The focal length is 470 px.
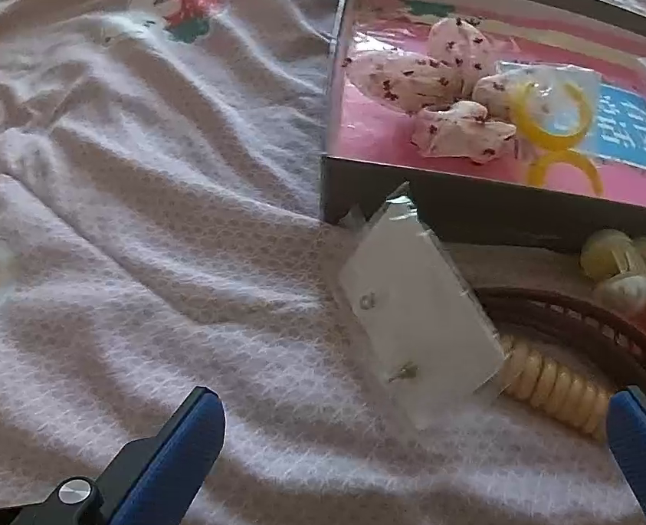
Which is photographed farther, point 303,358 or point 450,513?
point 303,358

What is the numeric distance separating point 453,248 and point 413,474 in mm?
91

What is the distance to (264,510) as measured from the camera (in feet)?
0.395

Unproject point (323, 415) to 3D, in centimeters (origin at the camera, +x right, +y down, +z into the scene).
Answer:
(-0.1, 4.6, 13.9)

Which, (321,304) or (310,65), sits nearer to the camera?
(321,304)

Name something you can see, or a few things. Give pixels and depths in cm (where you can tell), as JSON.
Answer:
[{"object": "clear card", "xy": [421, 324]}, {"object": "pink bedspread", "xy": [107, 251], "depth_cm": 16.8}, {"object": "floral bow", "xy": [434, 80], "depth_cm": 20.9}, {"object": "dark tray", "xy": [567, 228], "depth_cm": 17.2}, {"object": "yellow ring clip", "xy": [554, 129]}, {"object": "brown headband", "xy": [575, 313], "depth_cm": 14.2}]

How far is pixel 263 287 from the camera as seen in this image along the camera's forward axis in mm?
165

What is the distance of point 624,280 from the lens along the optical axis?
152mm

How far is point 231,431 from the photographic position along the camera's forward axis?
133mm

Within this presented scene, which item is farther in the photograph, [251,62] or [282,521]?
[251,62]

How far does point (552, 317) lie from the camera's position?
145 millimetres

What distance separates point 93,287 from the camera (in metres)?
0.157

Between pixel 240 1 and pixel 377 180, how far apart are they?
19.1cm

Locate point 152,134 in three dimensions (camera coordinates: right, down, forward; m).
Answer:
(-0.083, -0.059, 0.209)

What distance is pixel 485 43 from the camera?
226 millimetres

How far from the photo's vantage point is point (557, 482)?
4.99 inches

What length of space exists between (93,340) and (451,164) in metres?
0.162

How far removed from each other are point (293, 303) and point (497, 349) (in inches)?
2.85
